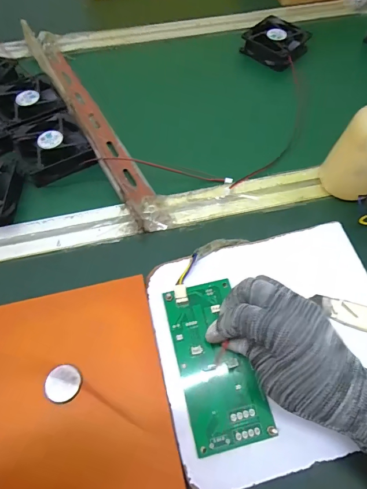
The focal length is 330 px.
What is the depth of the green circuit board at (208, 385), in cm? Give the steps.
Opposite edges: (192, 286), (238, 447)
Real size ~ 14.4 cm
Apparent size = sqrt((238 - 192)**2 + (447 - 286)**2) = 167 px
Depth = focal length * real size / apparent size = 330 * 14.4 / 167 = 28.5 cm
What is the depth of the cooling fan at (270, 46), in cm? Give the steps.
Opposite edges: (249, 28), (301, 56)
Real size ~ 9.2 cm
Apparent size = sqrt((301 - 249)**2 + (56 - 28)**2) = 59 px
Depth = focal length * real size / apparent size = 330 * 9.2 / 59 = 51.5 cm
